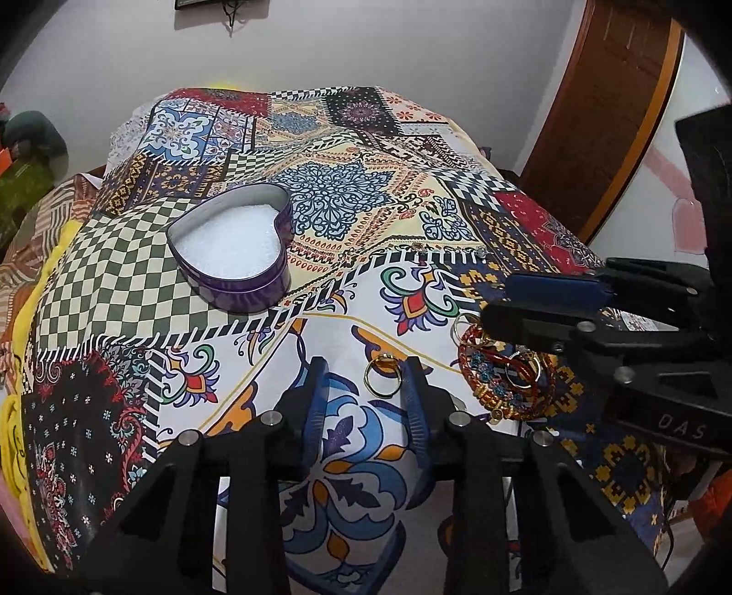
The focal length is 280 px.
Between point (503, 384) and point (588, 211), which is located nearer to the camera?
point (503, 384)

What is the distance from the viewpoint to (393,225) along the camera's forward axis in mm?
202

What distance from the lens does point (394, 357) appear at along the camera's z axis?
0.425 feet

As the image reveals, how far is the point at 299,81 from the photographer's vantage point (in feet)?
3.298

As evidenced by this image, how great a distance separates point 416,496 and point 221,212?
0.228m

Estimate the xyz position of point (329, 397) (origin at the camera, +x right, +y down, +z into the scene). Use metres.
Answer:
(-0.016, 0.043, 0.113)

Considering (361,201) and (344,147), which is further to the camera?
(344,147)

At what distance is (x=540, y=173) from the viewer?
161.9 centimetres

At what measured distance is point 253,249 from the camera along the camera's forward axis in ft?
0.572

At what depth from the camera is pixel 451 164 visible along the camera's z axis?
19.20 inches

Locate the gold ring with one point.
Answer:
[383, 375]

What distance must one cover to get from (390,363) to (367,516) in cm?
6.9

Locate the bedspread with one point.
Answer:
(114, 274)

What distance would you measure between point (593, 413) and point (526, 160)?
7.450 feet

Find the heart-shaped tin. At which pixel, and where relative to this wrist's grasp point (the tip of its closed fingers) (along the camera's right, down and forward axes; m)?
(233, 254), offset (-0.090, -0.062, 0.043)

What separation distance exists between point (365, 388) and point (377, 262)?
0.080 meters

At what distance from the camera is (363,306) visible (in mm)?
147

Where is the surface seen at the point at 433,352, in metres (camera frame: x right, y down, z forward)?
(0.032, 0.028, 0.134)

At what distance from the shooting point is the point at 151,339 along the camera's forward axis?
0.148m

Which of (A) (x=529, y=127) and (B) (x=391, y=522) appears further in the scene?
(A) (x=529, y=127)
